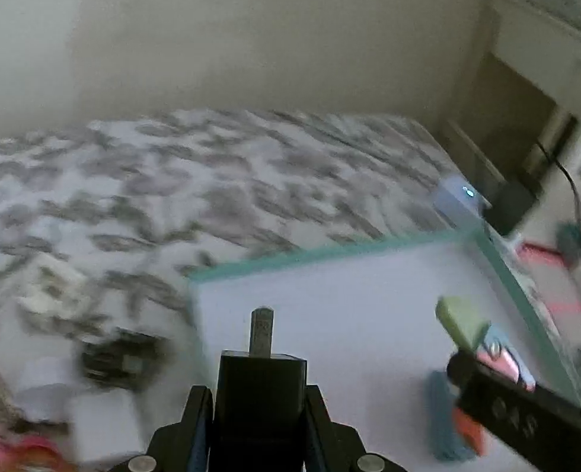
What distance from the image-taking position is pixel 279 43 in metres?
0.467

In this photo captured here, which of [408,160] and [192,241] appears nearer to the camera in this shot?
[192,241]

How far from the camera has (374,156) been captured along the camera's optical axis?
44.9cm

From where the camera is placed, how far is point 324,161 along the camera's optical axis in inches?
16.38

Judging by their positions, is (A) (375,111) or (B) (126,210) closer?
(B) (126,210)

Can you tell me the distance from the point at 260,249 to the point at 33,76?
16.07 inches

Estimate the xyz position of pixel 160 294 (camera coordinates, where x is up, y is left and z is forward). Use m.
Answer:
(-0.043, 0.098, 0.260)

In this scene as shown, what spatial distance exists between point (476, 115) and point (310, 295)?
1.614 ft

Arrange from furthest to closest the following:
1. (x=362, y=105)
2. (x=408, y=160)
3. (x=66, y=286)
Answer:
(x=362, y=105) → (x=408, y=160) → (x=66, y=286)

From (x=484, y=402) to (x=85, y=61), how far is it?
53.9 cm

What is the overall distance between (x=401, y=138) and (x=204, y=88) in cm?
28.5

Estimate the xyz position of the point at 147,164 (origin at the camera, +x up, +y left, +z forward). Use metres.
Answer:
(0.080, 0.149, 0.364)

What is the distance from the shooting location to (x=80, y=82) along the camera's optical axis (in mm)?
415

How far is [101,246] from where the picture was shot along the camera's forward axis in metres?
0.280

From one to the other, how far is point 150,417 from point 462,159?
0.602 meters

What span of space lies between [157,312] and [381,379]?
170 mm

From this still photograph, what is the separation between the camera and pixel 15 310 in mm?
225

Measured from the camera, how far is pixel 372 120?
0.523 meters

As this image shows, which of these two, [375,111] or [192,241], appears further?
[375,111]

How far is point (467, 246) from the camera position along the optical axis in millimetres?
347

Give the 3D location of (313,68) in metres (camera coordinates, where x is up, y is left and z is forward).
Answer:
(0.253, -0.039, 0.508)

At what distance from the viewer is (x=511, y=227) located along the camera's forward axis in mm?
339

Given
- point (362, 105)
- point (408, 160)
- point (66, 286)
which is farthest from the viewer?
point (362, 105)
